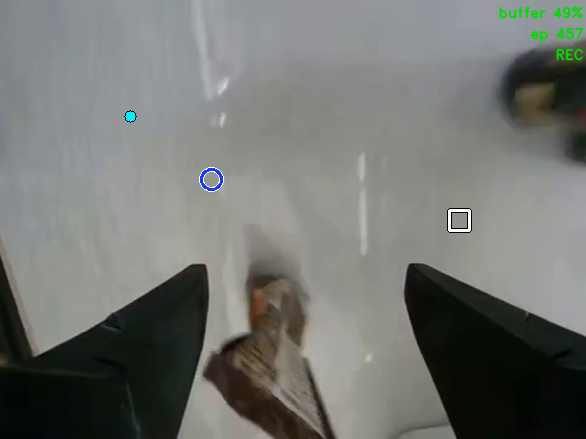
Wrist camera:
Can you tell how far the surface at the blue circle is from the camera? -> About 25.5 centimetres.
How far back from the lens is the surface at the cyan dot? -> About 24.1 centimetres.
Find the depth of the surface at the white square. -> About 27.2 centimetres.
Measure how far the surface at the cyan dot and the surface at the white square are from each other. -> About 22.5 centimetres.
